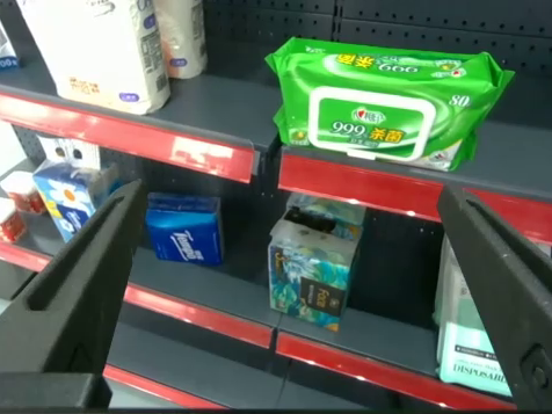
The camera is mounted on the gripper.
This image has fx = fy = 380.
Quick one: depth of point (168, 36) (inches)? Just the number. 19.9
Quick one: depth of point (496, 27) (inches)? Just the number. 21.4
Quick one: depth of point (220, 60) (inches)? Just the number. 23.6
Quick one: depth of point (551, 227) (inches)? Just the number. 14.5
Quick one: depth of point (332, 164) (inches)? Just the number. 16.2
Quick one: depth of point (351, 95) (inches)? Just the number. 14.0
